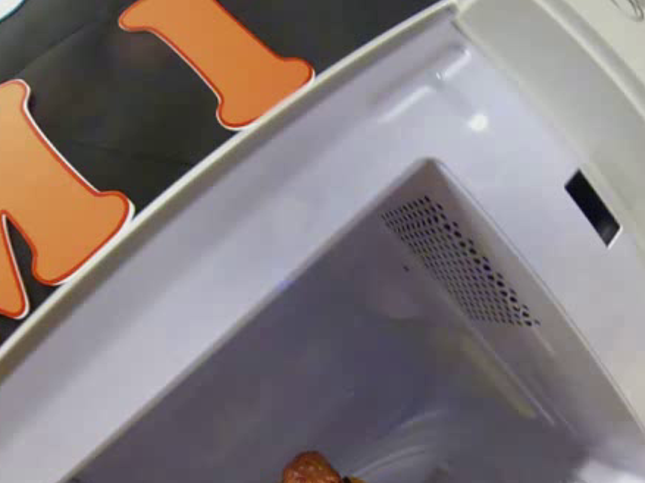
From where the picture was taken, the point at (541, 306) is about 0.11m away.
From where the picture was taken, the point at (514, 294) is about 0.12m away.
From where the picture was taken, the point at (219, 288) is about 0.09m away.
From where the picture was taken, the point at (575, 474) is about 0.16m away.
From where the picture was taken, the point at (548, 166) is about 0.10m away.
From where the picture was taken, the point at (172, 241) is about 0.09m away.
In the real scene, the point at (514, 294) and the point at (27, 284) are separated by 0.54m, point to point.
